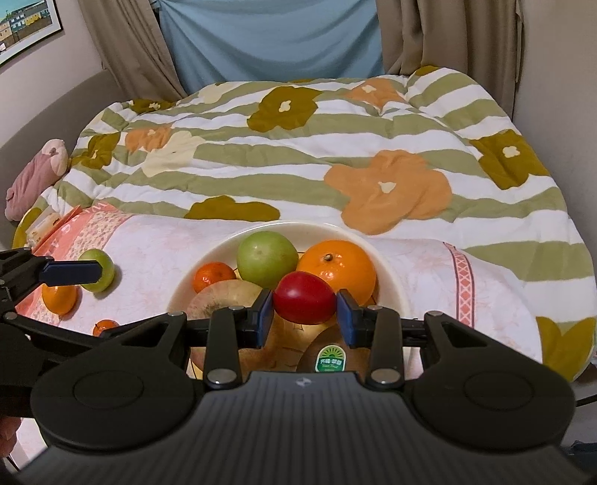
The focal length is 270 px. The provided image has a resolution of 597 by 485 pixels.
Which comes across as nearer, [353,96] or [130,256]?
[130,256]

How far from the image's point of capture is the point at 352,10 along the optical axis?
0.99m

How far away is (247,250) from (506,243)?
453mm

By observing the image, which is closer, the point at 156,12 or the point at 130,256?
the point at 130,256

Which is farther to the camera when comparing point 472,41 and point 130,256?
point 472,41

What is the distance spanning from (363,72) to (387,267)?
133.0 cm

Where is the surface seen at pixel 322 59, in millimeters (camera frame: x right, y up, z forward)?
(105, 857, 1212)

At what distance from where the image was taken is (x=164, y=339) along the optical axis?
7.2 cm

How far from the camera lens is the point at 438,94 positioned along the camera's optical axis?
2.580 feet

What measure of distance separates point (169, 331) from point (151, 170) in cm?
93.2

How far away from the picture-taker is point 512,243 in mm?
401

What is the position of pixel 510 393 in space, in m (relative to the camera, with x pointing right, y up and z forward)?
(0.046, -0.036, 0.040)

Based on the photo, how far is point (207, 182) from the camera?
2.429ft

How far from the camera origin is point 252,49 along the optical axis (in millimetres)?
1231

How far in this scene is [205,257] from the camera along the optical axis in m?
0.25

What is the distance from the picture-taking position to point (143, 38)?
1.05 metres

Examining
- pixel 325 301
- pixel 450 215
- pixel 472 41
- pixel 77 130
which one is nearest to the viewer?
pixel 325 301

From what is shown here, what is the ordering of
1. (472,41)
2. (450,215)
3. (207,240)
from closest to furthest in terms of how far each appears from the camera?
(207,240) → (450,215) → (472,41)

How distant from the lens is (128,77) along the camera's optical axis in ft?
4.13

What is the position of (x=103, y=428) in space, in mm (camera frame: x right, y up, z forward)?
(-37, -37, 32)

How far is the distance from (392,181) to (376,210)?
3.64 inches

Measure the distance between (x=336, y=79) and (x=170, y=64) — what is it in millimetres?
950

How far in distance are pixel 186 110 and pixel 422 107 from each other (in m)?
1.01
